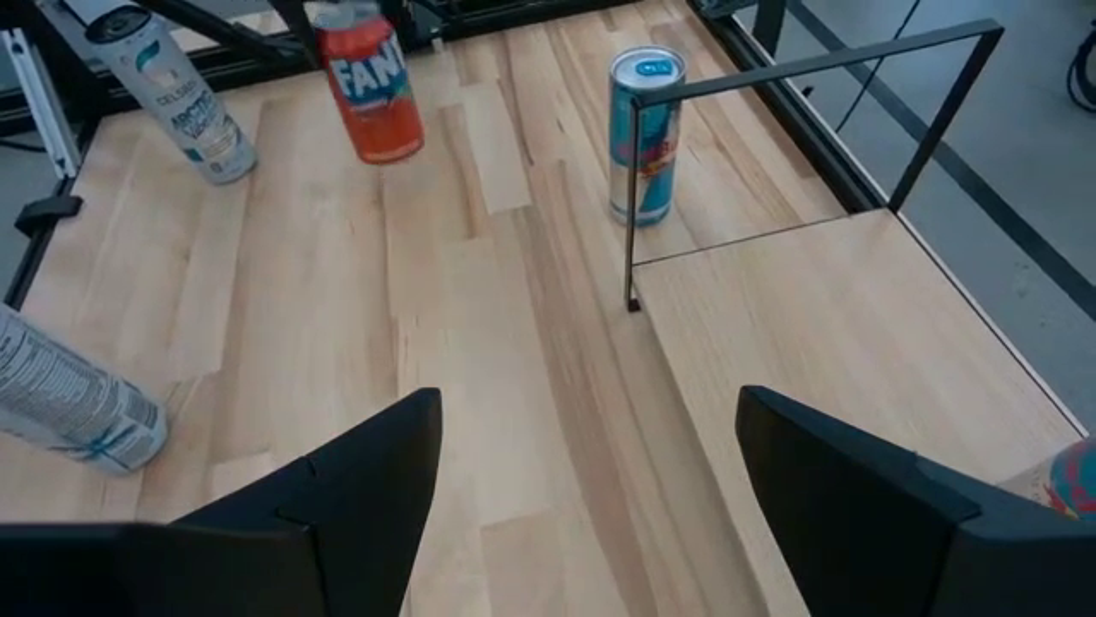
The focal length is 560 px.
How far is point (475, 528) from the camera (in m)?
0.349
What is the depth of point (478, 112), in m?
0.593
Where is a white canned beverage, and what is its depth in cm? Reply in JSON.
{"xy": [74, 410], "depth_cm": 33.5}
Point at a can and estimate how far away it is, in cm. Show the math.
Position in the image: (134, 45)
Endpoints: (150, 113), (198, 72)
Size in the image = sqrt((198 - 150)^2 + (113 - 72)^2) = 63 px
True size: about 5.5 cm
Distance from the camera = focal length * true size / size in the image = 560 * 5.5 / 63 = 48.9 cm
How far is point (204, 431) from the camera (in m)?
0.406
